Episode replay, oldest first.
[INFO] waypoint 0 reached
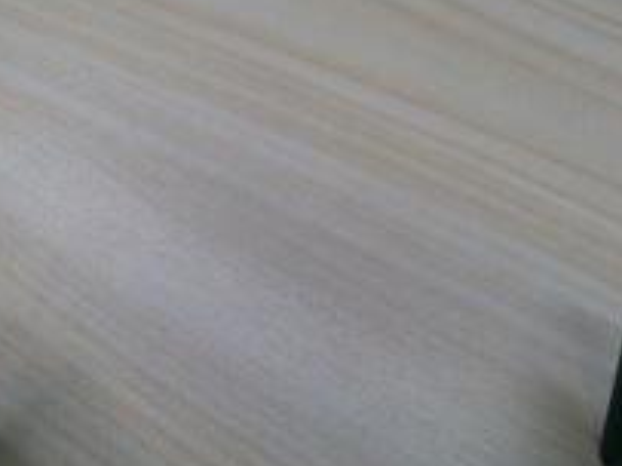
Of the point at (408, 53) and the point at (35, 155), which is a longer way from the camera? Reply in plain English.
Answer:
The point at (408, 53) is further.
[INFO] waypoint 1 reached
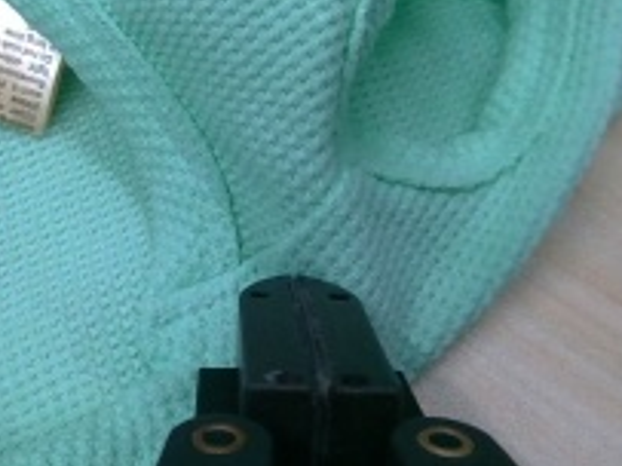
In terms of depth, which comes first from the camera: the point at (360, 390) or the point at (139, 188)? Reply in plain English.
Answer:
That's the point at (360, 390).
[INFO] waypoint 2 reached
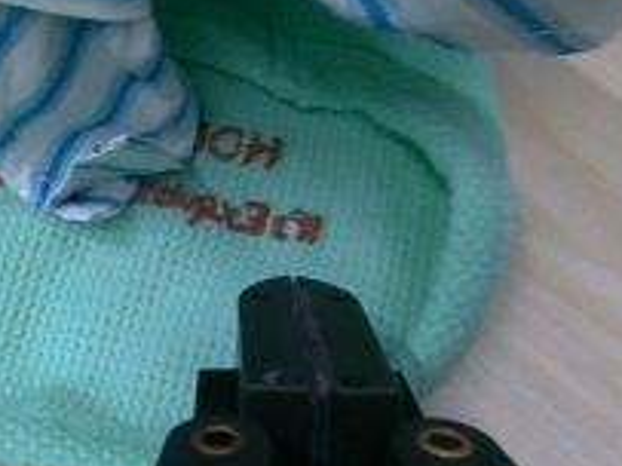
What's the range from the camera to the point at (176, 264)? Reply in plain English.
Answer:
The depth is 13.4 cm.
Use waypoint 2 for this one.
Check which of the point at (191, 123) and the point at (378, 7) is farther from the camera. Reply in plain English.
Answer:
It would be the point at (191, 123).
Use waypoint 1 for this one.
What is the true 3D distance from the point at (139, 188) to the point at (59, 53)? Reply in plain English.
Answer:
The distance is about 2.8 cm.
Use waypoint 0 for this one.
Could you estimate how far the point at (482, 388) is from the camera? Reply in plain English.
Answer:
Depth: 10.6 cm.
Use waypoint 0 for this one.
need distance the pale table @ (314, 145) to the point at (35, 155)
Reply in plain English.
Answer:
About 5.2 cm.
